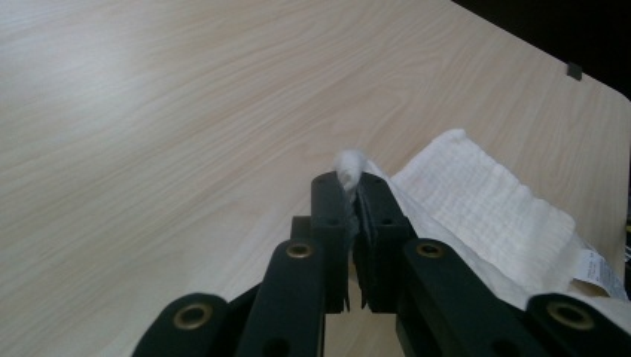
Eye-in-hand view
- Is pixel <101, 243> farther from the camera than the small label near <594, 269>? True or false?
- False.
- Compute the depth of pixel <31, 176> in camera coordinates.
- Depth: 0.193 m.
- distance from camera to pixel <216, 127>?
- Approximately 0.249 m.
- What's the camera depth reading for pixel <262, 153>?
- 0.244 m from the camera.
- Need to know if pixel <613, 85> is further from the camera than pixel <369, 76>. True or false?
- True.
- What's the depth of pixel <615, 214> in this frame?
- It's about 0.300 m away.
